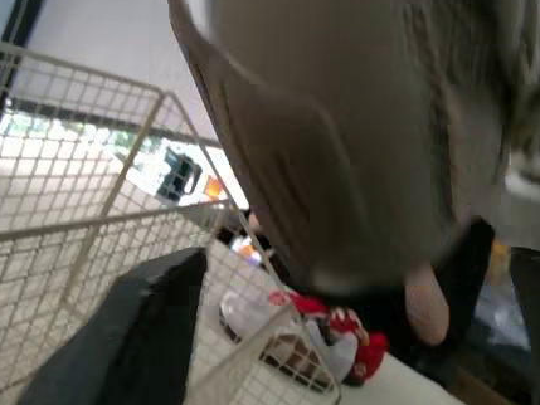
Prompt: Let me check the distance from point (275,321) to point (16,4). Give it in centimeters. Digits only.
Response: 91.4

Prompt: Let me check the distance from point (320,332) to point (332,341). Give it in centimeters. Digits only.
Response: 2.0

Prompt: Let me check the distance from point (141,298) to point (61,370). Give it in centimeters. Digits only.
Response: 1.5

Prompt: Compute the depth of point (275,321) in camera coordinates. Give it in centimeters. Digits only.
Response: 34.7

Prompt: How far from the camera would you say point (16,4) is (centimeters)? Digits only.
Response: 98.3

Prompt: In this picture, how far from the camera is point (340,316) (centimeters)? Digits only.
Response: 60.7

